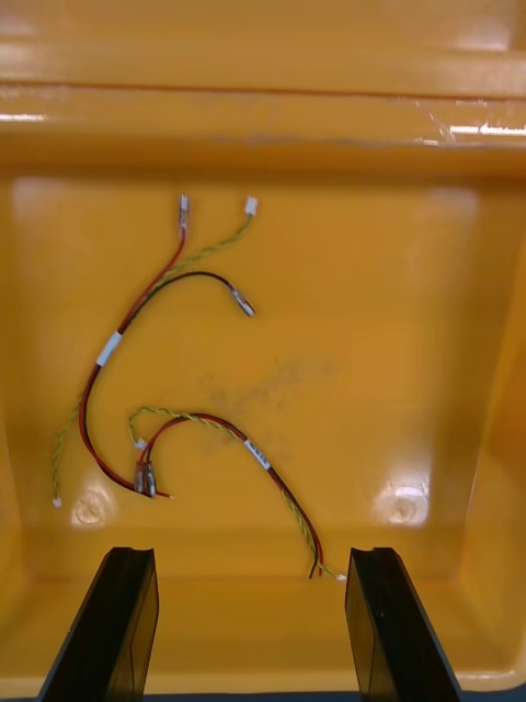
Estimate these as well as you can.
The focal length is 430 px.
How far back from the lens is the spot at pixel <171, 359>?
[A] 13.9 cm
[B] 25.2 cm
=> B
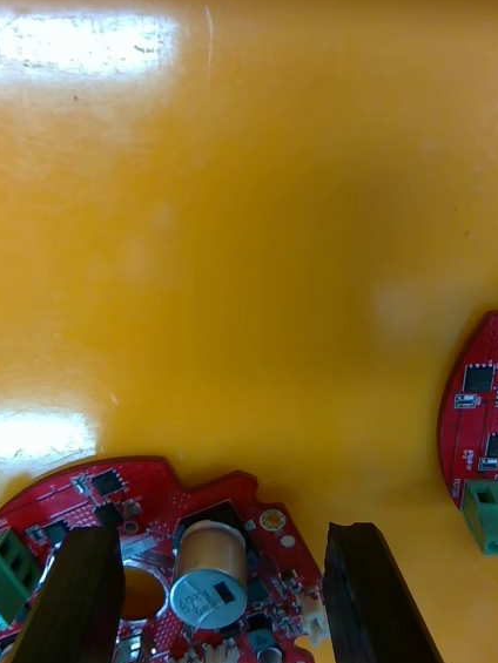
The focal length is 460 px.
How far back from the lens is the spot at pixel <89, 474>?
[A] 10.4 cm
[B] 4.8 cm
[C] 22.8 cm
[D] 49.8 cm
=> A
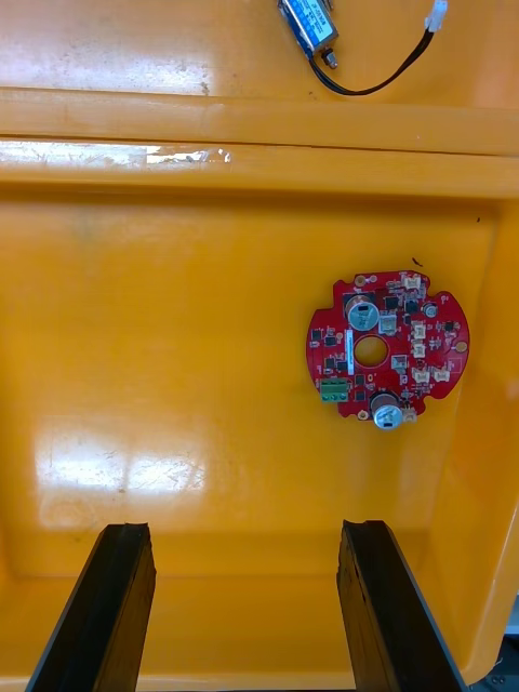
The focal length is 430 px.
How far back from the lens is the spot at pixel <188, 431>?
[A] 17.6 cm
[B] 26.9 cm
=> B
